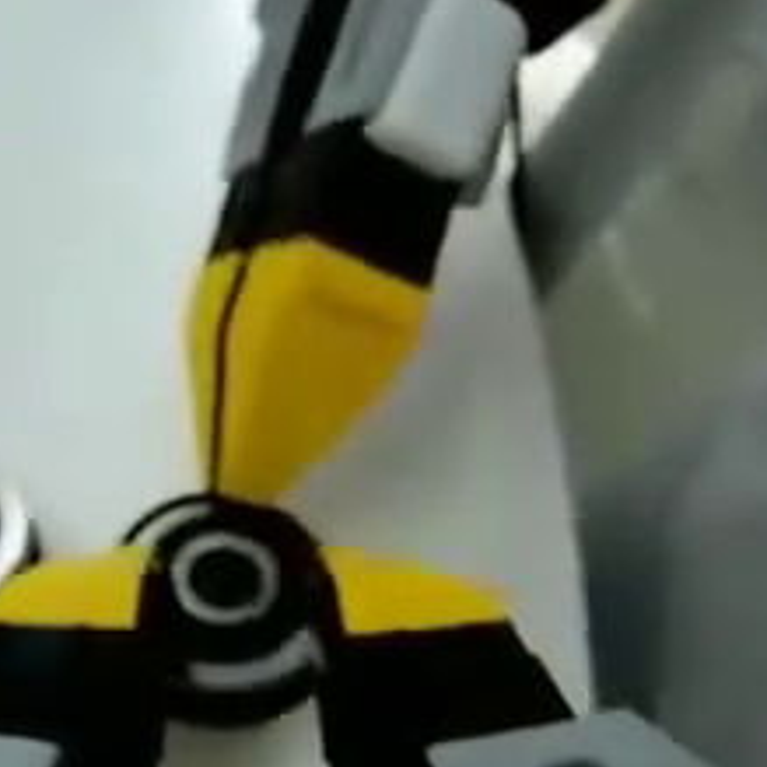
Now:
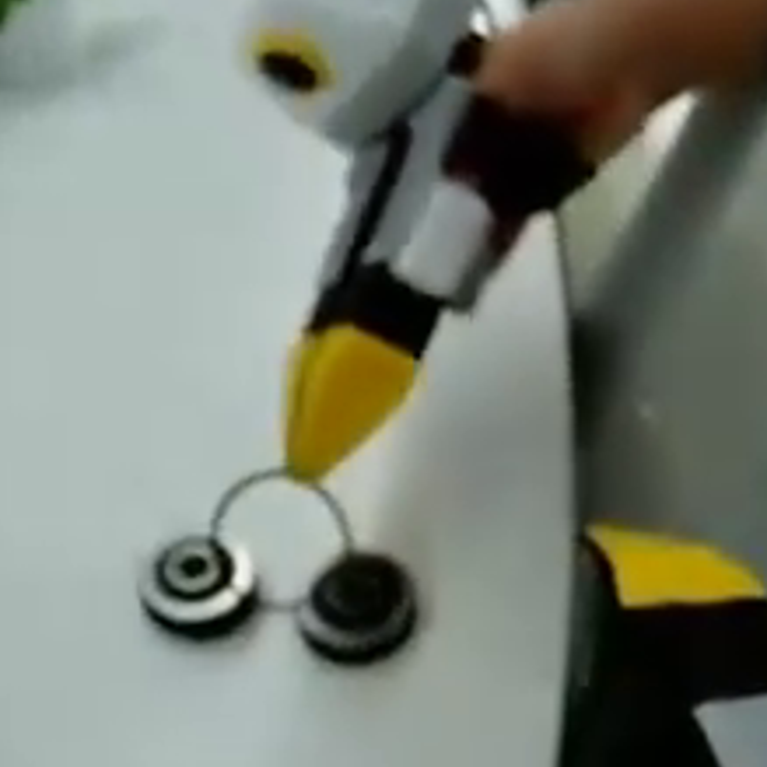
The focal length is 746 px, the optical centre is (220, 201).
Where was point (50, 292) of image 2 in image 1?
out of view
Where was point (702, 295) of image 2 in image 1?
[708, 165]
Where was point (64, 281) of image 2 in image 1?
out of view
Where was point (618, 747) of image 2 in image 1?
on the gripper
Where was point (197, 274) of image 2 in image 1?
out of view
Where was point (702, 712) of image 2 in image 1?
on the gripper
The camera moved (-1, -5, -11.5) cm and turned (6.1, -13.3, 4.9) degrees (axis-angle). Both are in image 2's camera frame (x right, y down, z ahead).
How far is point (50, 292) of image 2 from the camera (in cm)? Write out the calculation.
Match in image 1: out of view, so can't triangulate
Estimated depth ~ 46.5 cm
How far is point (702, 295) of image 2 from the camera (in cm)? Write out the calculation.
Match in image 1: (708, 165)
Lens distortion: too large to triangulate
Estimated depth ~ 28.4 cm
